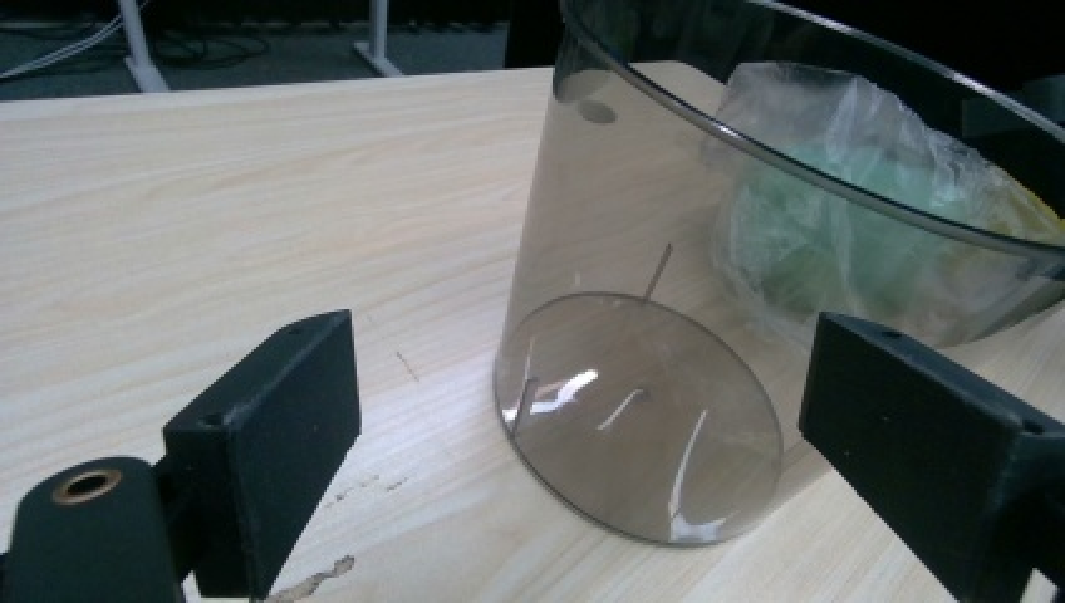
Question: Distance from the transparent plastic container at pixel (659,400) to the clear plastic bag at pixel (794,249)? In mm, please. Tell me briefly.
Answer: Just about 63 mm.

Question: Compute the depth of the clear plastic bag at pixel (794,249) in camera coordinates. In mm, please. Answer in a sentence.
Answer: That's 109 mm.

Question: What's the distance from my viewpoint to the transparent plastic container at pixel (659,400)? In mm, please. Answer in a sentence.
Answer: It's roughly 156 mm from the lens.

